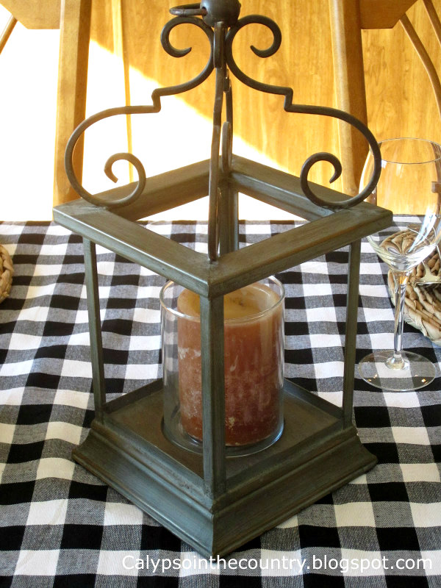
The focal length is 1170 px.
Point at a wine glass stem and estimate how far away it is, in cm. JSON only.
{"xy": [398, 320], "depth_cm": 114.5}
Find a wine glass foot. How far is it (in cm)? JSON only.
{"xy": [394, 375], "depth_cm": 114.2}
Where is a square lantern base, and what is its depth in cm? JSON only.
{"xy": [248, 477], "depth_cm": 95.9}
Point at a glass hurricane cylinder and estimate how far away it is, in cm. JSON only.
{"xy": [239, 367], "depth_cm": 94.1}
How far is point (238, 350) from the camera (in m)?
0.934
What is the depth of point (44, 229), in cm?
141.1
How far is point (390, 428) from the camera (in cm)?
107.1
